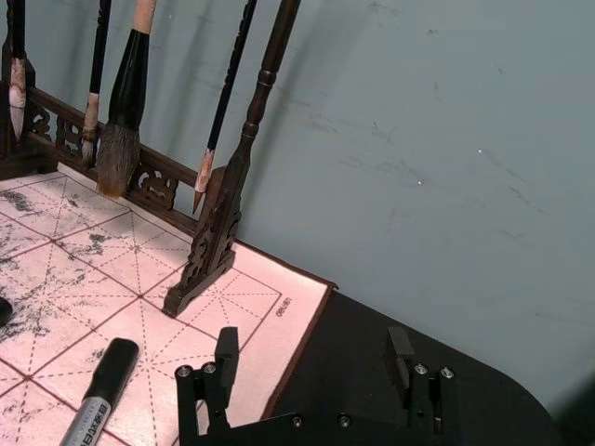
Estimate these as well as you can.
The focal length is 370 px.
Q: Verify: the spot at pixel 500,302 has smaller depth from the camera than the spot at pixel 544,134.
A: No.
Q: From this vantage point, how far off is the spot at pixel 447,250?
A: 0.389 meters.
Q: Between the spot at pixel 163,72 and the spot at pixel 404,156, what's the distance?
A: 0.284 meters.
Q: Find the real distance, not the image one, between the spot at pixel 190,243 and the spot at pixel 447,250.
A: 0.279 meters.
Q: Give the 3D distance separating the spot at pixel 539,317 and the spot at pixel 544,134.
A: 0.192 meters.
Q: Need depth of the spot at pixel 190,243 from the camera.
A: 0.404 meters.
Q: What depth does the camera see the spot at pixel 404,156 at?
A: 0.371 meters.
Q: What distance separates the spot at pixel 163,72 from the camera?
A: 0.413 meters.
